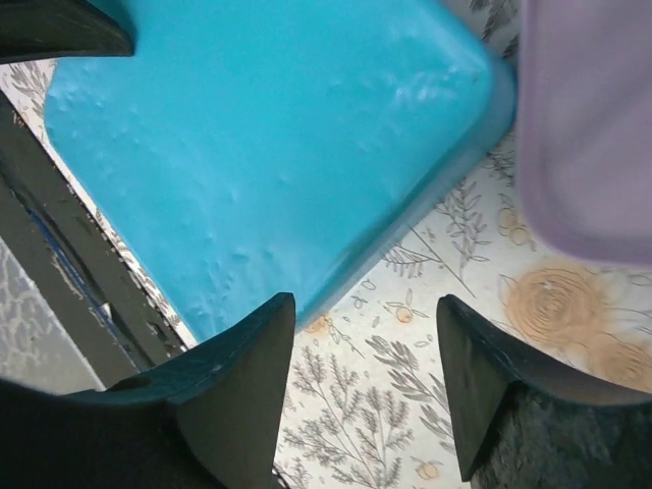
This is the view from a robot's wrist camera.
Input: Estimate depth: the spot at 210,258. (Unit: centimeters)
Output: approximately 21.3 centimeters
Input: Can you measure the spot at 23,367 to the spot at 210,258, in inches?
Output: approximately 15.4 inches
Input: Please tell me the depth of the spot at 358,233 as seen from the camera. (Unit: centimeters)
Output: approximately 17.3 centimeters
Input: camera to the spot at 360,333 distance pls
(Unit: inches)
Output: approximately 10.2 inches
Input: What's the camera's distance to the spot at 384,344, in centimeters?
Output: approximately 25.1 centimeters
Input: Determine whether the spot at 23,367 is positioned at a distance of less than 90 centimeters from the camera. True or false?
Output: true
